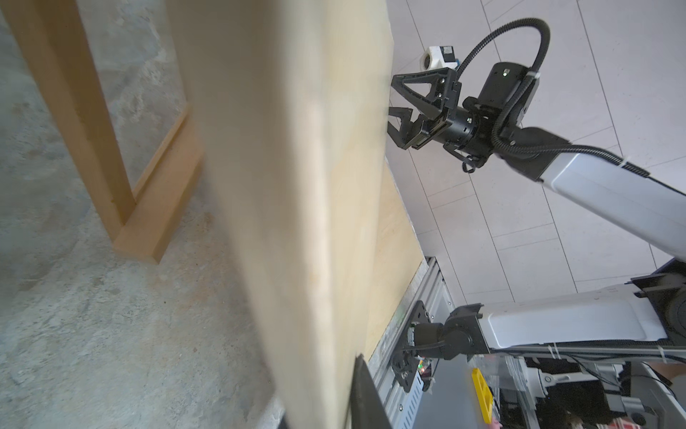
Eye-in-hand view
- whats closer to the camera pixel (483, 295) or pixel (212, 386)
- Pixel (212, 386)
- Looking at this photo, what's the depth of pixel (599, 60)?
- 458 mm
- In this picture, how far from the camera is pixel (584, 153)?
- 314 mm
- Does pixel (459, 186) or pixel (99, 131) sit farther from the camera?
- Pixel (459, 186)
- What's the camera depth reading for pixel (570, 331)?
- 342 mm
- What is the Euclidean distance between pixel (459, 186) and pixel (599, 60)?
- 321 mm
- What is the Euclidean distance between pixel (570, 331) and pixel (212, 386)?
- 468 mm
